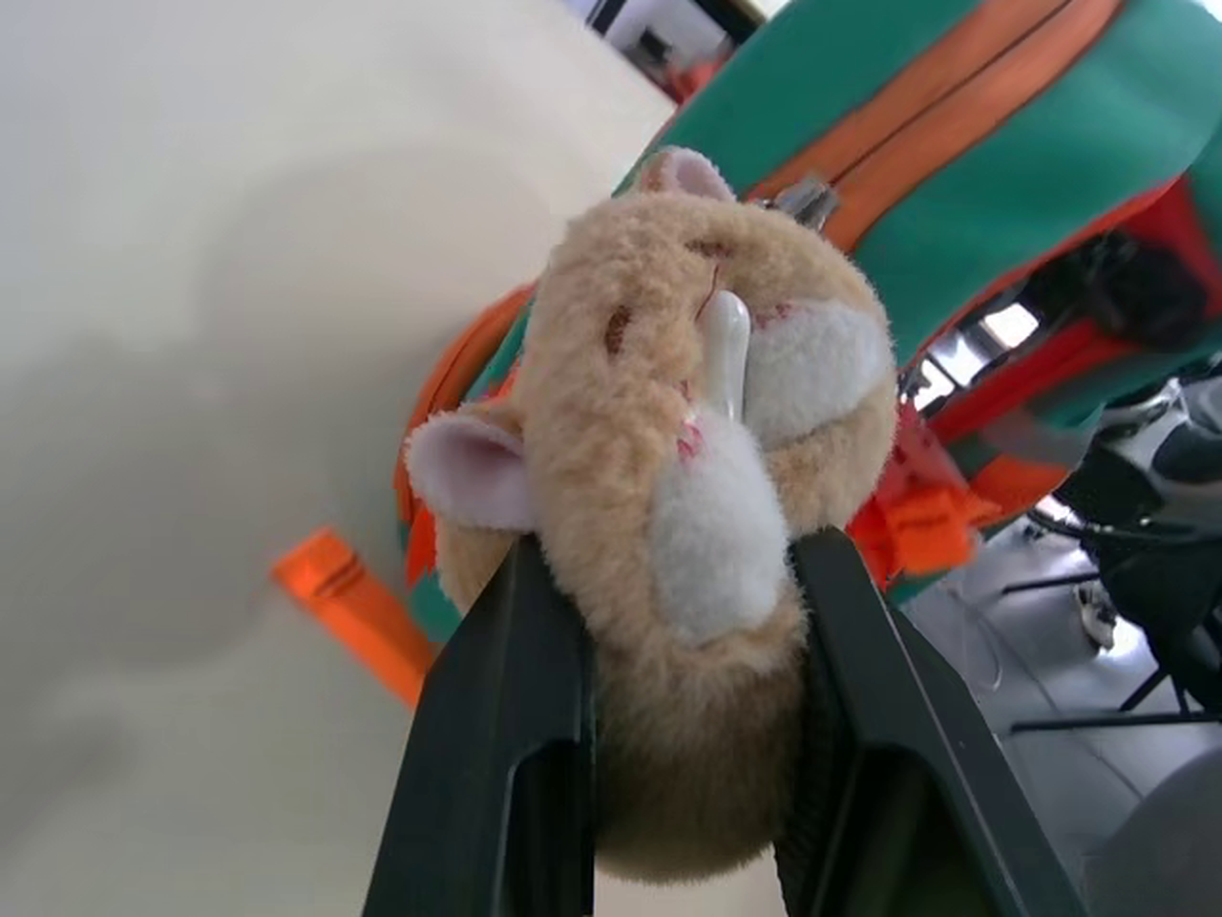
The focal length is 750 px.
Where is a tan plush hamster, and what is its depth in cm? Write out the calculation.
Position in the image: (671, 438)
Opposite edges: (405, 443), (787, 551)
Apparent span = √((787 − 405)² + (551 − 443)²) = 397 px
Physical span ≈ 3.9 cm
Distance = focal length × physical span ÷ apparent span = 750 × 3.9 ÷ 397 = 7.4 cm
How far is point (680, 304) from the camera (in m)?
0.079
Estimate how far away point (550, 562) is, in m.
0.069
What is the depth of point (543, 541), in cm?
7.0
